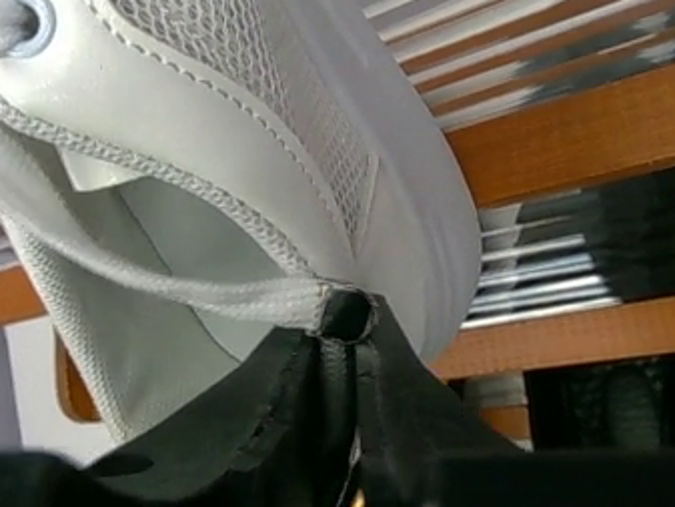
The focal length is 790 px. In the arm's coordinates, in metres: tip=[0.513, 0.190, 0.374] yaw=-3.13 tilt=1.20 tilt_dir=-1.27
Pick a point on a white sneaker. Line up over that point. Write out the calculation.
White sneaker: at (117, 29)
Where the gripper would land: (647, 355)
Gap right in the image ≈ -0.004 m
Gap up in the image ≈ 0.039 m
Image right, in the arm's axes = (cos(yaw), sin(yaw)) = (cos(-3.13), sin(-3.13)) = (-1.000, -0.012)
Image up, in the arm's axes = (-sin(yaw), cos(yaw)) = (0.012, -1.000)
Move = gap right × image right + gap up × image up = -0.004 × (-1.000, -0.012) + 0.039 × (0.012, -1.000) = (0.004, -0.039) m
Target = tip + move = (0.513, 0.190) + (0.004, -0.039) = (0.517, 0.151) m
Length of the move = √(0.004² + (-0.039)²) = 0.039 m
Lined up to begin with (within 0.02 m)? 0.039 ≥ 0.02, so no
